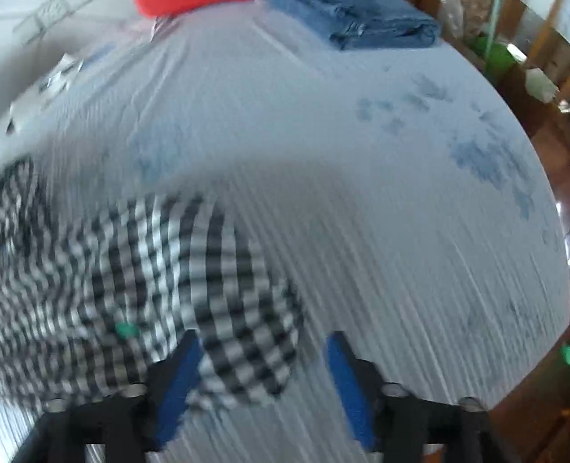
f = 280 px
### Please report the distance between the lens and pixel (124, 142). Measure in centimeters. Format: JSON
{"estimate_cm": 26.8}

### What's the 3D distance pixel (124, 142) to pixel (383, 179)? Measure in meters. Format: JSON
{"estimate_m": 0.276}

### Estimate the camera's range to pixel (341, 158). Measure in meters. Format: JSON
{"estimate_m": 0.247}

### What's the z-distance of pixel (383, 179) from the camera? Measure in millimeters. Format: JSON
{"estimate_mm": 238}

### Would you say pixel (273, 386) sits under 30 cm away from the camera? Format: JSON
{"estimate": true}

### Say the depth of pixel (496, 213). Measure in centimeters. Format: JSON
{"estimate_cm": 22.2}

